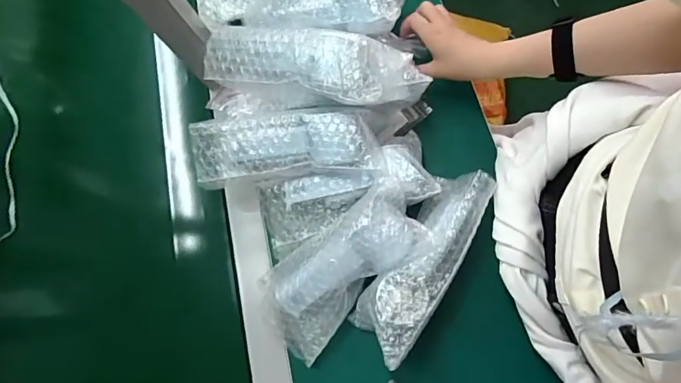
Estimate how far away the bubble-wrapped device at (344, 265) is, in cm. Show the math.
Endpoints: (399, 203), (280, 330)
Physical size: about 18.4 cm
Apparent size = sqrt((399 - 280)^2 + (330 - 203)^2) = 174 px
Focal length: about 460 px
Distance from the camera = focal length * physical size / apparent size = 460 * 18.4 / 174 = 48.6 cm
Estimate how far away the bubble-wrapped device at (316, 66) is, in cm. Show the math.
Endpoints: (204, 66), (430, 79)
Physical size: about 24.4 cm
Apparent size = sqrt((430 - 204)^2 + (79 - 66)^2) = 226 px
Distance from the camera = focal length * physical size / apparent size = 460 * 24.4 / 226 = 49.7 cm
